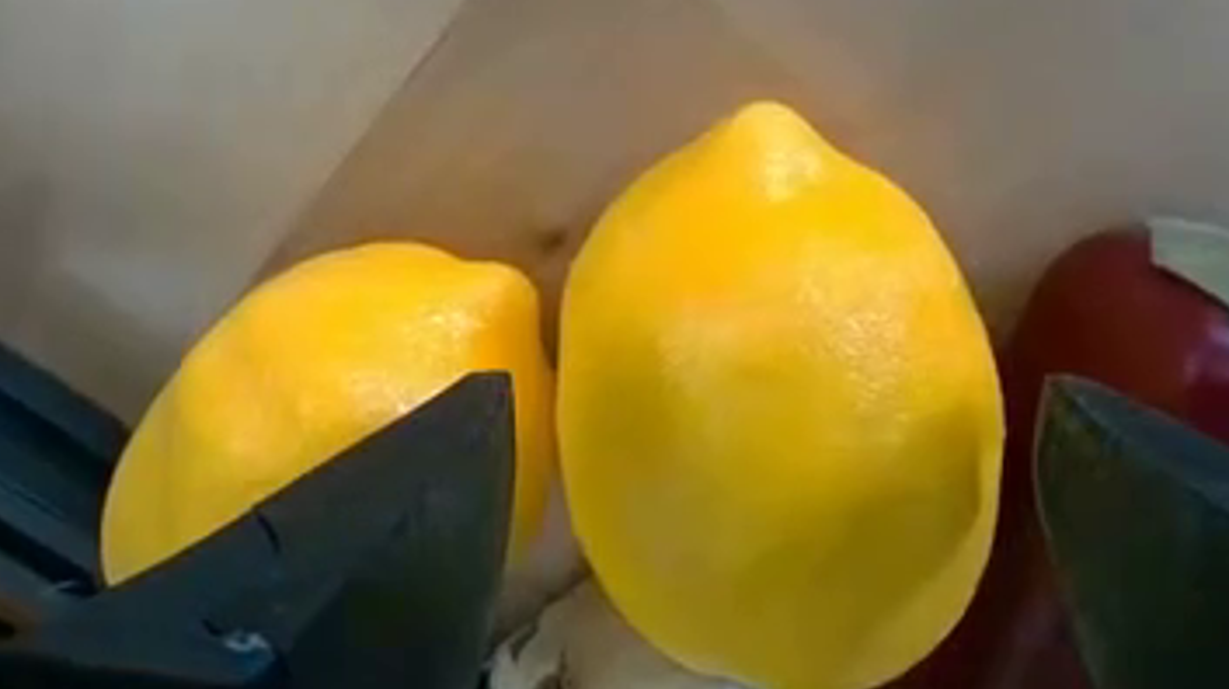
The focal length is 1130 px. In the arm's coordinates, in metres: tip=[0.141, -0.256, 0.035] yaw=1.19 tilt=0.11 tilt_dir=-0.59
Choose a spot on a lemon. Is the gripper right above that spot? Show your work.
Lemon: pixel (781, 398)
Where the gripper would land: (736, 377)
Gap right in the image ~ 0.005 m
Gap up in the image ~ -0.001 m
Image right, in the arm's axes = (cos(yaw), sin(yaw)) = (cos(1.19), sin(1.19)) = (0.372, 0.928)
Image up, in the arm's axes = (-sin(yaw), cos(yaw)) = (-0.928, 0.372)
Move = gap right * image right + gap up * image up = 0.005 * (0.372, 0.928) + (-0.001) * (-0.928, 0.372) = (0.003, 0.004) m
Goal = tip + move = (0.141, -0.256) + (0.003, 0.004) = (0.144, -0.252) m
Length of the move = sqrt(0.003**2 + 0.004**2) = 0.005 m
Lined up (within 0.02 m)? 0.005 < 0.02, so yes
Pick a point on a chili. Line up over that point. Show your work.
Chili: pixel (1192, 363)
Where the gripper would land: (736, 377)
Gap right in the image ~ 0.051 m
Gap up in the image ~ -0.003 m
Image right, in the arm's axes = (cos(yaw), sin(yaw)) = (cos(1.19), sin(1.19)) = (0.372, 0.928)
Image up, in the arm's axes = (-sin(yaw), cos(yaw)) = (-0.928, 0.372)
Move = gap right * image right + gap up * image up = 0.051 * (0.372, 0.928) + (-0.003) * (-0.928, 0.372) = (0.022, 0.046) m
Goal = tip + move = (0.141, -0.256) + (0.022, 0.046) = (0.163, -0.210) m
Length of the move = sqrt(0.022**2 + 0.046**2) = 0.051 m
Already lined up (within 0.02 m)? 0.051 >= 0.02, so no
